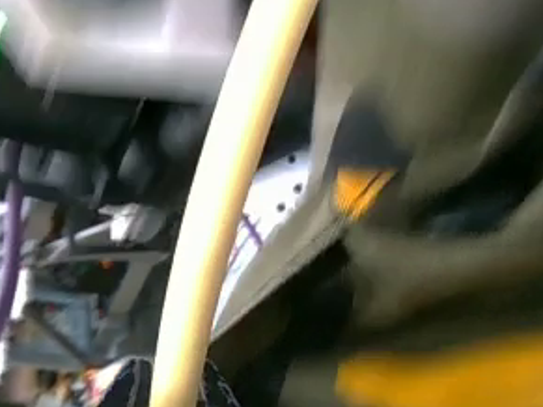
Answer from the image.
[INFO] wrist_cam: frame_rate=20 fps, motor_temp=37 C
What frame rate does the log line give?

The log line gives a frame rate of 20 fps.

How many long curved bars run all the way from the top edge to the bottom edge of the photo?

One

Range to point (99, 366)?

336.2cm.

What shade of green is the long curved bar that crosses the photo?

It's not green; it's pale yellow.

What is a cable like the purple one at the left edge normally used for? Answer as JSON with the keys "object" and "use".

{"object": "purple cable", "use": "carrying power or signals"}

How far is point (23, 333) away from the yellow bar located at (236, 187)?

362.5cm.

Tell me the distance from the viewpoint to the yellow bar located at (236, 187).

9.4cm.

